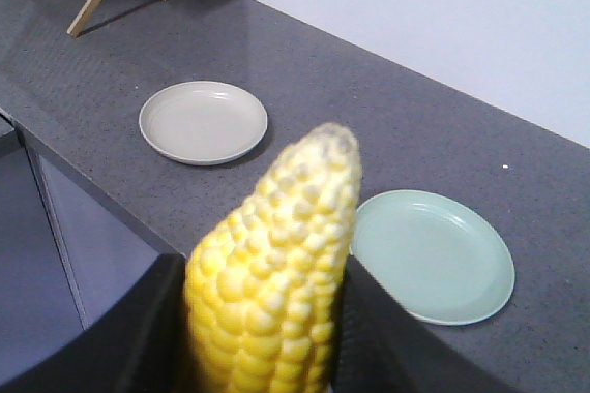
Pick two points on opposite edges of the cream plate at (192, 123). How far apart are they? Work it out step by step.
Actual span: about 19.8 cm
Edge pixels: (139, 123), (267, 123)
Span in pixels = 267 - 139 = 128 px
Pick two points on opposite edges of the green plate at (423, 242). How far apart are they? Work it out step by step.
Actual span: about 20.0 cm
Edge pixels: (376, 196), (494, 313)
Span in pixels = sqrt((494 - 376)^2 + (313 - 196)^2) = 166 px
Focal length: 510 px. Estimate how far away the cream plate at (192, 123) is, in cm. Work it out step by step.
Depth = focal length * actual span / span in pixels = 510 * 19.8 / 128 = 78.9 cm
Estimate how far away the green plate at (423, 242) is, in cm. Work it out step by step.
Depth = focal length * actual span / span in pixels = 510 * 20.0 / 166 = 61.4 cm
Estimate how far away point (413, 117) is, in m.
0.88
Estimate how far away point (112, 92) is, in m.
0.88
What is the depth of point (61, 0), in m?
1.10
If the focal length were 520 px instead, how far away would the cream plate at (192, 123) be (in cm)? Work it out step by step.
Depth = focal length * actual span / span in pixels = 520 * 19.8 / 128 = 80.4 cm
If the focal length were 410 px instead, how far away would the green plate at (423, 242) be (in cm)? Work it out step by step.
Depth = focal length * actual span / span in pixels = 410 * 20.0 / 166 = 49.4 cm
